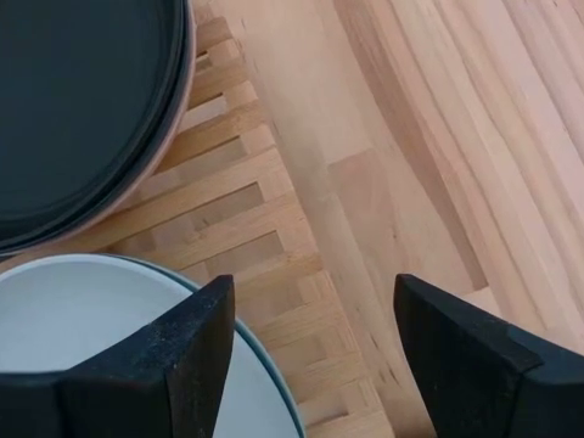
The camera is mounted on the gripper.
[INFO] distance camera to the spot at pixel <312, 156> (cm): 38
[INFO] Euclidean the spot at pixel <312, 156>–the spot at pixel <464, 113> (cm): 14
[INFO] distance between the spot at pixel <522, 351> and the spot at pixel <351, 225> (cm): 30
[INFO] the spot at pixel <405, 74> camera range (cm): 38
